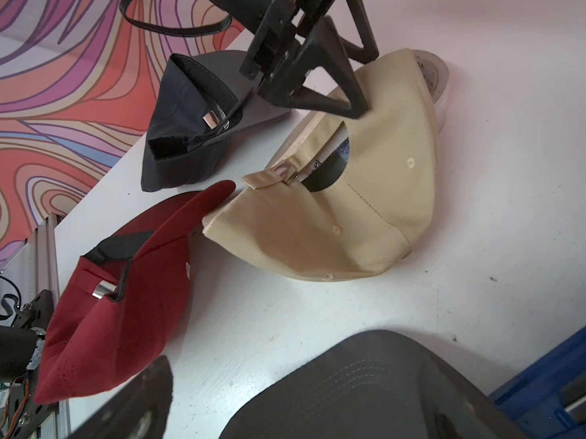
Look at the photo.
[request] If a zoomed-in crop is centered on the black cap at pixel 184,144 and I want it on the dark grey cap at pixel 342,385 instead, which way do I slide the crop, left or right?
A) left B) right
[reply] B) right
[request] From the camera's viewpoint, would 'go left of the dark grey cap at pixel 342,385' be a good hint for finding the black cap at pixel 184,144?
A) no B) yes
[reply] B) yes
